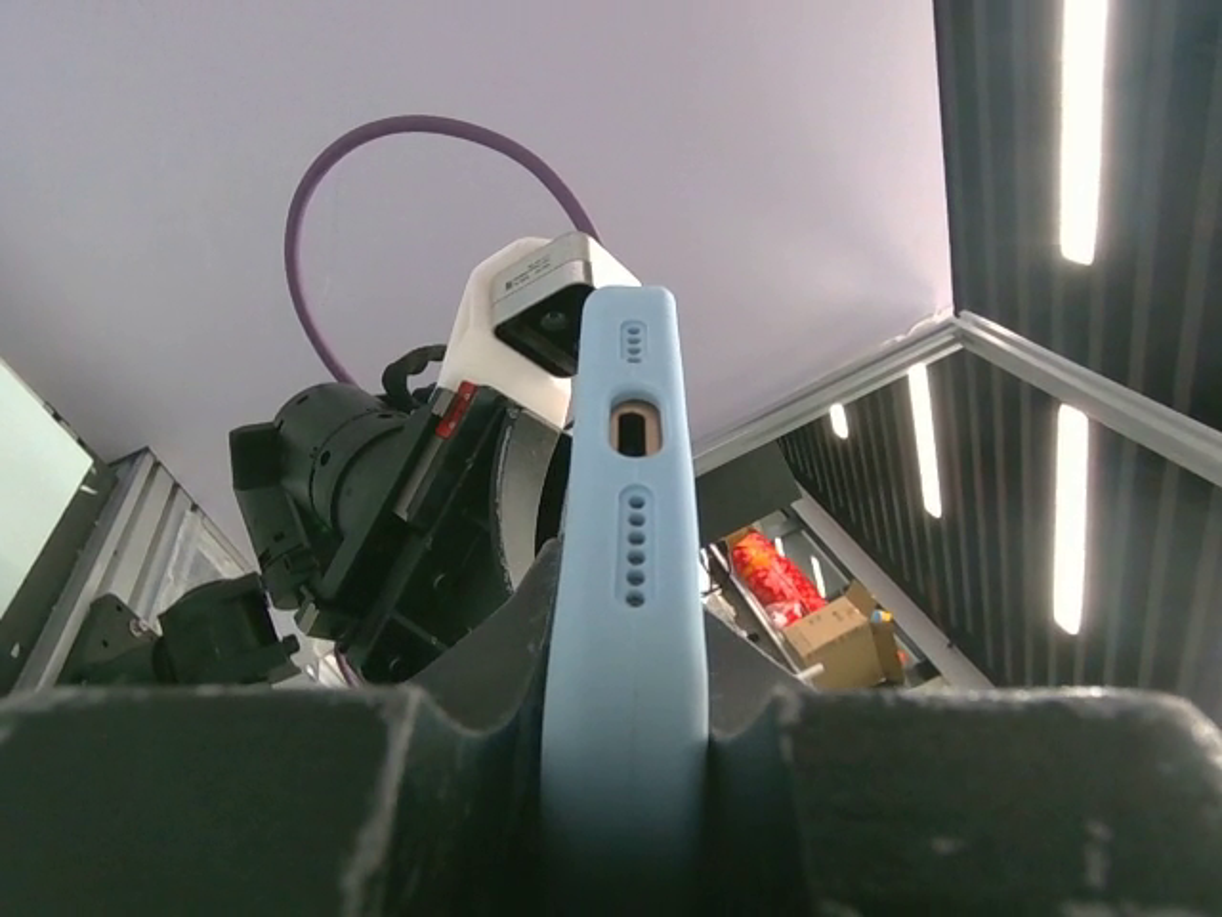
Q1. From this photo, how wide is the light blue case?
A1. 1.4 cm

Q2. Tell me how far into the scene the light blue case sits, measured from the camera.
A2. 6.3 cm

